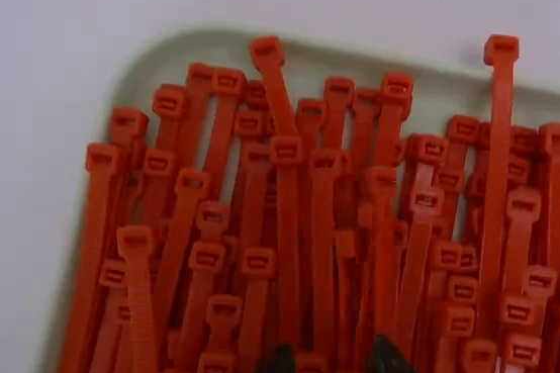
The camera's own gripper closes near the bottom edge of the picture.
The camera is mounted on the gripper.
end effector lateral offset to the pale tray at (163, 56) (cm): left 5
jaw tips to the pale tray at (163, 56) forward along the approach axis (cm): 6
Hand cam up/down from the tool axis for the pale tray at (163, 56): up
